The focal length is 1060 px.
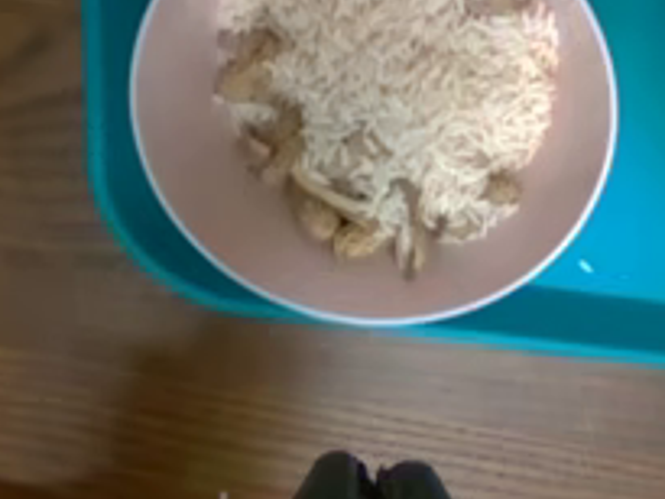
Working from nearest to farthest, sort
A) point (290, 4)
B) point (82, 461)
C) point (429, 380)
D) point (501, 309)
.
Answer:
1. point (290, 4)
2. point (501, 309)
3. point (429, 380)
4. point (82, 461)

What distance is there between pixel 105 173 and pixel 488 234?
0.112 metres

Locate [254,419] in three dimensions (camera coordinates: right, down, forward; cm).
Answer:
(-2.7, 5.8, 37.8)

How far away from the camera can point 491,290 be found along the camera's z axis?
0.913 ft

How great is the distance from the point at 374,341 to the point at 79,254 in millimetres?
101

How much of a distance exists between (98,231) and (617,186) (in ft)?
0.538

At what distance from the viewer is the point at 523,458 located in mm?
373

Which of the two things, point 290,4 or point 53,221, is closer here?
point 290,4

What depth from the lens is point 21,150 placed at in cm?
33.2

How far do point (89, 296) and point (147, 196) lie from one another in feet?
0.182

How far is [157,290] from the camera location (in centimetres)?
35.4

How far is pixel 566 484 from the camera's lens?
0.377 metres

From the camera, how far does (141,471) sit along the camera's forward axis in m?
0.397

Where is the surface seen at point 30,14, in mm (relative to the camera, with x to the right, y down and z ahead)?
(-89, -69, 308)

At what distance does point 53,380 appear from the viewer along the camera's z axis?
0.380m

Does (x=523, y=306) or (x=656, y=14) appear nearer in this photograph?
(x=656, y=14)

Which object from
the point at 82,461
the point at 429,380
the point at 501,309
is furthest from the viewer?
the point at 82,461

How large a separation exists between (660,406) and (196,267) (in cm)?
16.0

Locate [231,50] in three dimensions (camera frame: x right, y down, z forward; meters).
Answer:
(-0.028, -0.055, 0.289)

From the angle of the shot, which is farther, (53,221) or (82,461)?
(82,461)

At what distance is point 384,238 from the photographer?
0.294 m

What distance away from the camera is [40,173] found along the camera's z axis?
1.101ft

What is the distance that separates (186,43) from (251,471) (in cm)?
17.6
